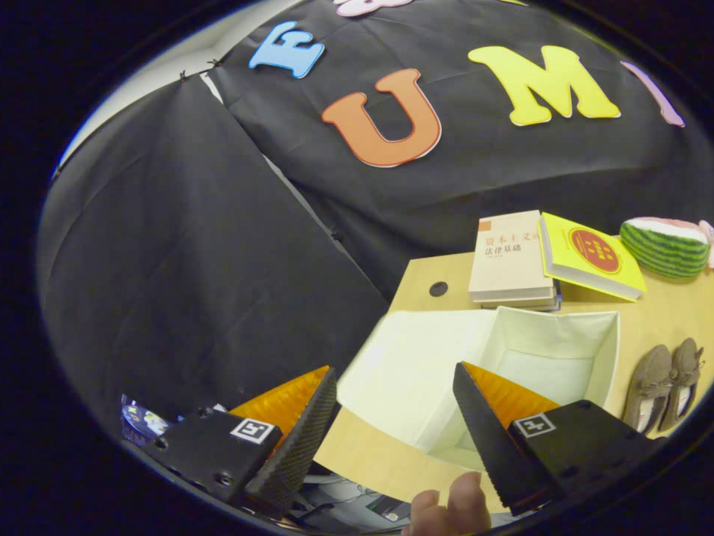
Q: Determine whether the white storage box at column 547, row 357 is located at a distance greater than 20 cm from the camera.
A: Yes
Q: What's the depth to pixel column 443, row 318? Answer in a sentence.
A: It's roughly 48.6 cm from the lens.
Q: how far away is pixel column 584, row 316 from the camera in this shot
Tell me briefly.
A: 20.6 cm.
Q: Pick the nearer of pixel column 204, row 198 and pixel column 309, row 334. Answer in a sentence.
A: It looks like pixel column 204, row 198 is nearer.
